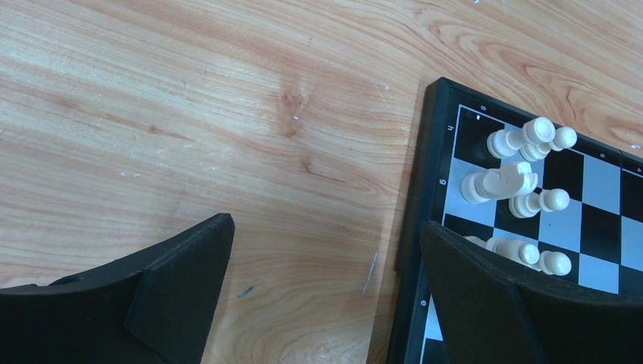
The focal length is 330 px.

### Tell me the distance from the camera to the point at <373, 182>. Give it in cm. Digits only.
18.2

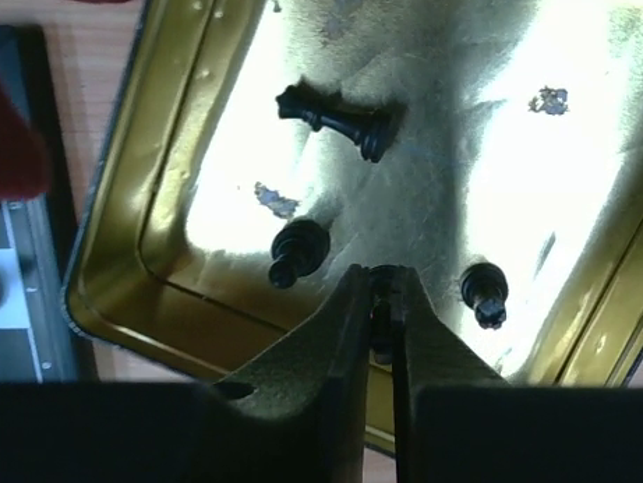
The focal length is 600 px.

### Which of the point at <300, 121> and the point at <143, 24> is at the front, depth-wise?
point at <143, 24>

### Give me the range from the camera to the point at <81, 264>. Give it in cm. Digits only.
20.0

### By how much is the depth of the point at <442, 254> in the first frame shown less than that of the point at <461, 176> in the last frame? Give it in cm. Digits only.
9.0

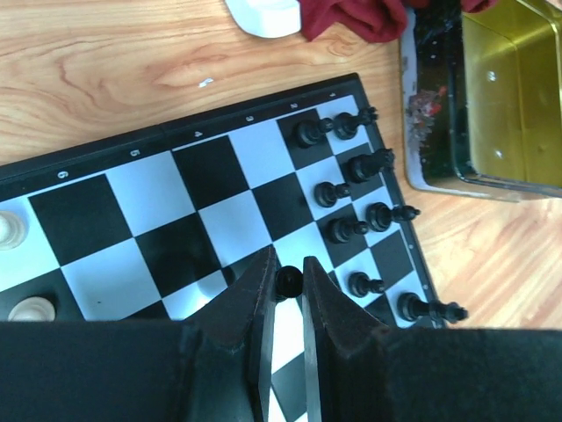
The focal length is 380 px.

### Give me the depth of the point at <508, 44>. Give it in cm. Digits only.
38.1

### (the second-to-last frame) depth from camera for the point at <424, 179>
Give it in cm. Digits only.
21.4

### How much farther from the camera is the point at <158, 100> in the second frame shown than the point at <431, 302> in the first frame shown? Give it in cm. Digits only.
4.4

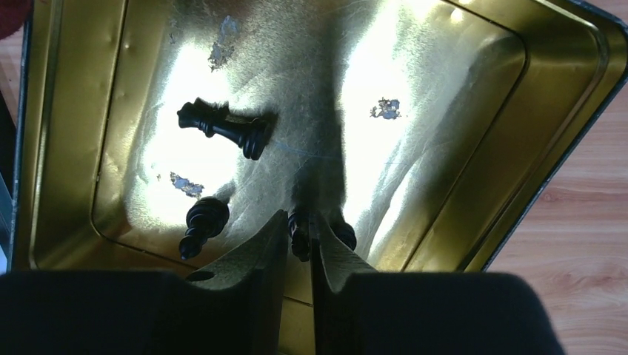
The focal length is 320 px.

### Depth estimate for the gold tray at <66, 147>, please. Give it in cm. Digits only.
12.8

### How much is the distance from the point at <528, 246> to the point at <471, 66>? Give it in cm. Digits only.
10.9

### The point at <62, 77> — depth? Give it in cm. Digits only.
11.0

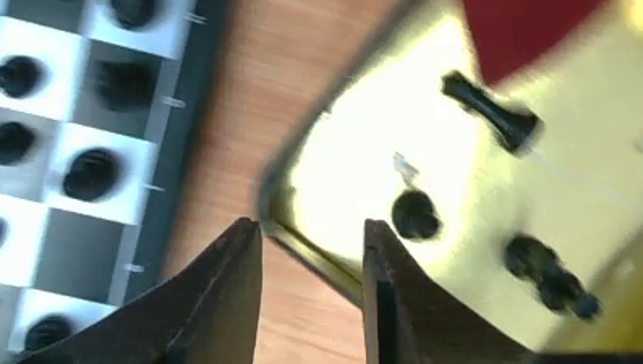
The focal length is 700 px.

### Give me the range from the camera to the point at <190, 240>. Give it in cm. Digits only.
27.8

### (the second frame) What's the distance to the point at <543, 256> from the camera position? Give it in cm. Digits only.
21.3

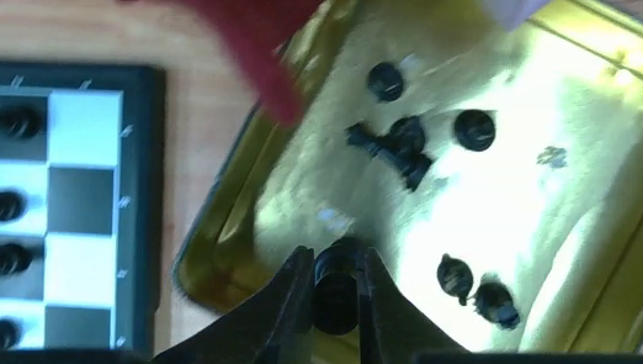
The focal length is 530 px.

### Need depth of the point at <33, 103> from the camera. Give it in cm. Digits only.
24.7

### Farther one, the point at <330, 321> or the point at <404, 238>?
point at <404, 238>

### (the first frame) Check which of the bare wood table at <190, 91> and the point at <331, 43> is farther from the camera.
point at <331, 43>

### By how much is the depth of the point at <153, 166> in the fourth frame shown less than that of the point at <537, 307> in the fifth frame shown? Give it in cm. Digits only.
13.3

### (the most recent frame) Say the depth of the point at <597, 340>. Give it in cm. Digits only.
21.9

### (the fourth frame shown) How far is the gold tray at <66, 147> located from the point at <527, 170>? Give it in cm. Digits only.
17.8

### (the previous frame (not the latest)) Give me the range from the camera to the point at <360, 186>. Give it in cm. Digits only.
27.9

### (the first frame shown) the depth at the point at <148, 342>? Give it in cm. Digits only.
8.1

